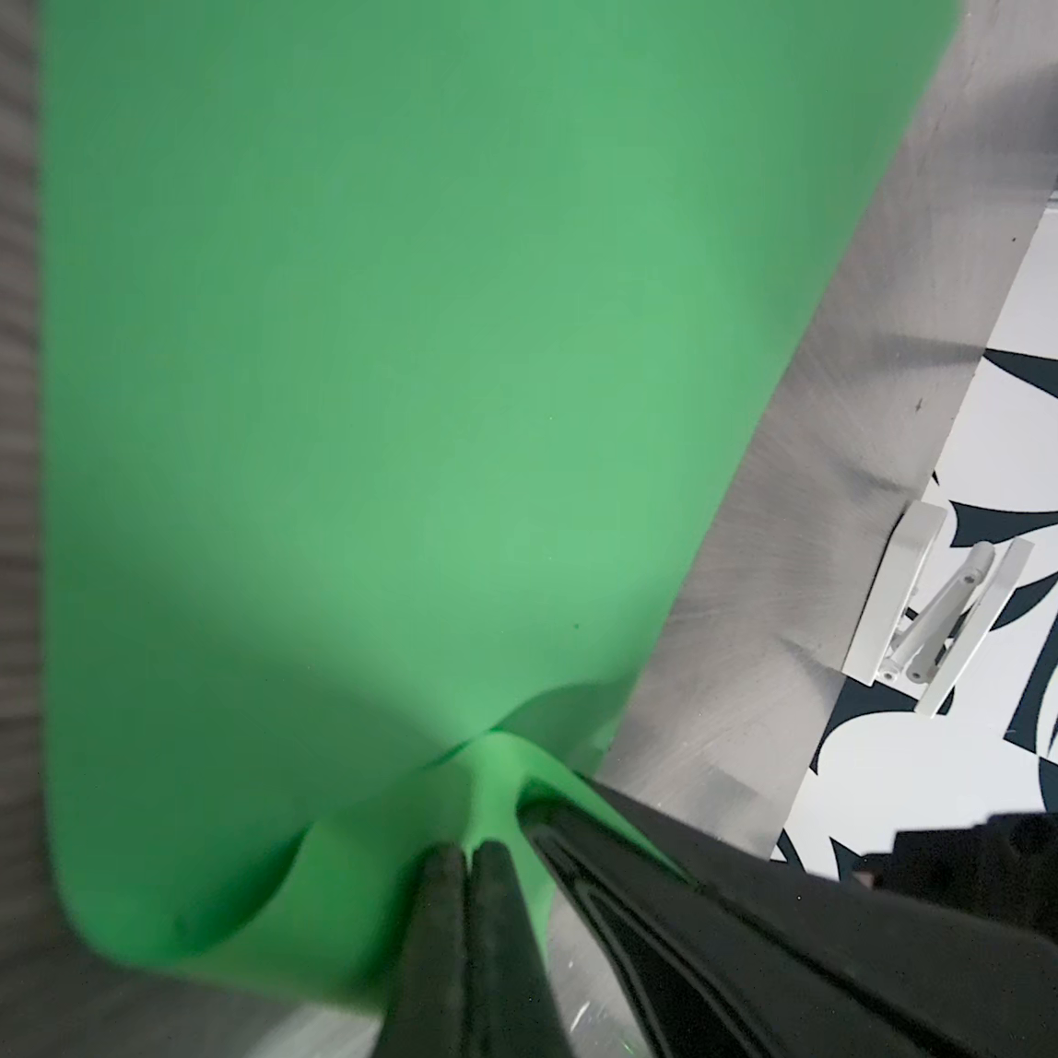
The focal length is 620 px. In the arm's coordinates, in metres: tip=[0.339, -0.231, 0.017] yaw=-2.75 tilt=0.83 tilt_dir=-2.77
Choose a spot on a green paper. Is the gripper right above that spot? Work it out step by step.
Green paper: at (351, 186)
Spot straight below the gripper: (435, 868)
Error right in the image: about -0.011 m
Error up in the image: about 0.089 m
Image right, in the arm's axes = (cos(yaw), sin(yaw)) = (cos(-2.75), sin(-2.75)) = (-0.924, -0.382)
Image up, in the arm's axes = (-sin(yaw), cos(yaw)) = (0.382, -0.924)
Move = error right * image right + error up * image up = -0.011 * (-0.924, -0.382) + 0.089 * (0.382, -0.924) = (0.044, -0.078) m
Target = tip + move = (0.339, -0.231) + (0.044, -0.078) = (0.383, -0.309) m
Length of the move = sqrt(0.044^2 + (-0.078)^2) = 0.090 m
Lined up (within 0.02 m)? 0.090 >= 0.02, so no
